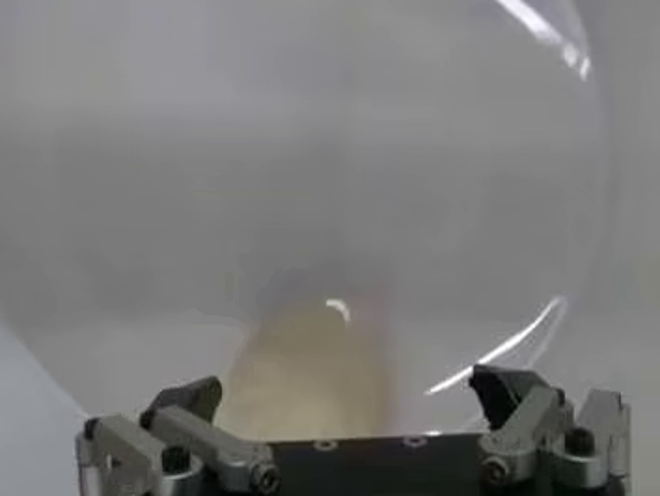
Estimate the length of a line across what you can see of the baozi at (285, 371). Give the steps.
Actual size ≈ 8.5 cm
Opposite edges: (226, 373), (388, 368)
Size in pixels = √((388 − 226)² + (373 − 368)²) = 162 px
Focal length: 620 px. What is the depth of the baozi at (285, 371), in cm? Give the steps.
Distance from the camera = focal length × actual size / size in pixels = 620 × 8.5 / 162 = 32.5 cm
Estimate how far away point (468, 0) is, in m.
0.32
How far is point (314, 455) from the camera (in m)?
0.16
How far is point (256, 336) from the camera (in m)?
0.31
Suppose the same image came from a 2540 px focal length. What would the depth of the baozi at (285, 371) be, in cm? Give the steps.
Distance from the camera = focal length × actual size / size in pixels = 2540 × 8.5 / 162 = 133.3 cm
